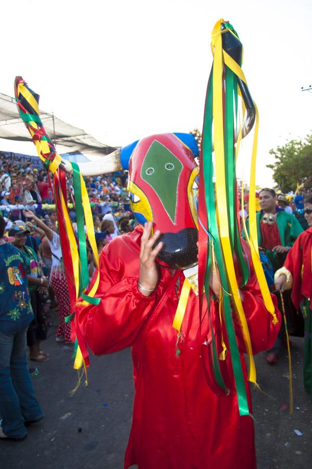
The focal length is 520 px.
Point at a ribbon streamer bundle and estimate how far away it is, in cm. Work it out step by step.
Position in the image: (226, 207)
Edge pixels: (220, 19), (242, 413)
Apparent span = sqrt((242 - 220)**2 + (413 - 19)**2) = 395 px
Physical span ~ 102.1 cm
Depth = focal length * physical span / apparent span = 520 * 102.1 / 395 = 134.4 cm
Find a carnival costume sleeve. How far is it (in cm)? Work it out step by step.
Position in the image: (115, 300)
Edge pixels: (104, 352), (128, 236)
Apparent span = sqrt((128 - 104)**2 + (352 - 236)**2) = 118 px
Physical span ~ 34.1 cm
Depth = focal length * physical span / apparent span = 520 * 34.1 / 118 = 150.3 cm
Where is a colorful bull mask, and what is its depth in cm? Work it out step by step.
Position in the image: (160, 190)
Edge pixels: (138, 140), (194, 264)
Apparent span = sqrt((194 - 138)**2 + (264 - 140)**2) = 136 px
Physical span ~ 39.3 cm
Depth = focal length * physical span / apparent span = 520 * 39.3 / 136 = 150.3 cm
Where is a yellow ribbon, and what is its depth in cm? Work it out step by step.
Position in the image: (223, 198)
Edge pixels: (218, 24), (251, 381)
Apparent span = sqrt((251 - 218)**2 + (381 - 24)**2) = 359 px
Physical span ~ 90.3 cm
Depth = focal length * physical span / apparent span = 520 * 90.3 / 359 = 130.8 cm
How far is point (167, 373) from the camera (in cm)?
154.1
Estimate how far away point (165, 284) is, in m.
1.623
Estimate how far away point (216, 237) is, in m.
1.345
